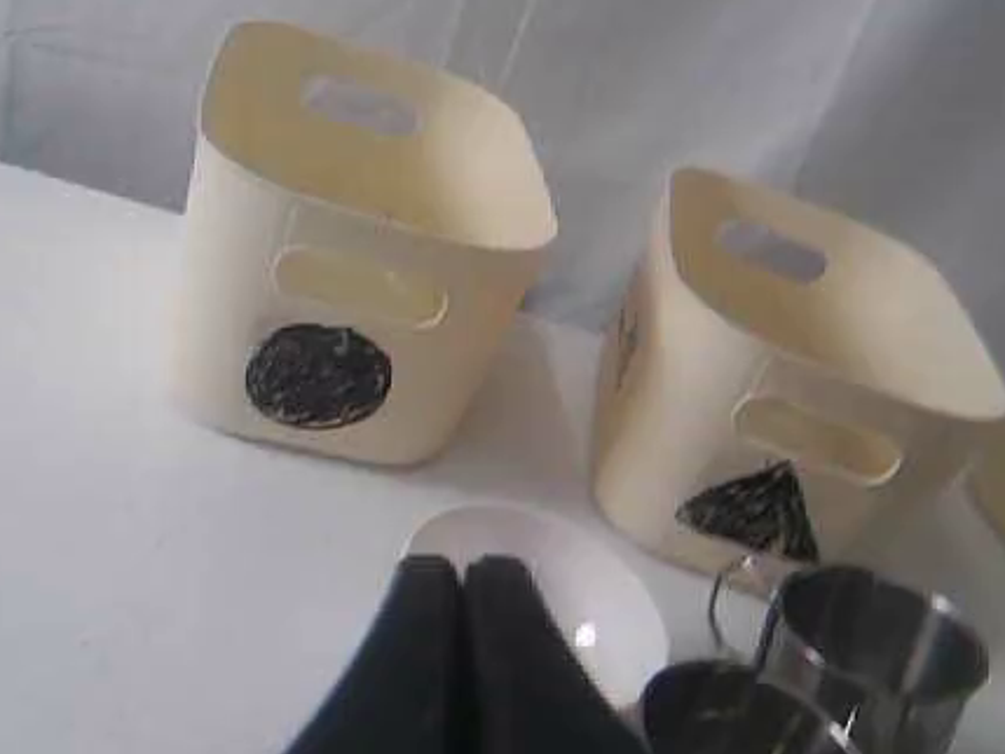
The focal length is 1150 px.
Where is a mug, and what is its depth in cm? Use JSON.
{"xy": [879, 652], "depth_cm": 51.7}
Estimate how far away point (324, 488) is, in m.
0.565
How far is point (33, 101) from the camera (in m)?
0.794
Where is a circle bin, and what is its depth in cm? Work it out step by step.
Position in the image: (368, 221)
Opposite edges: (189, 207), (516, 306)
Size in the image = √((516 − 189)² + (306 − 207)²) = 342 px
Physical size ≈ 15.7 cm
Distance = focal length × physical size / size in the image = 1150 × 15.7 / 342 = 52.8 cm
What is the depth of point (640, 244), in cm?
84.4
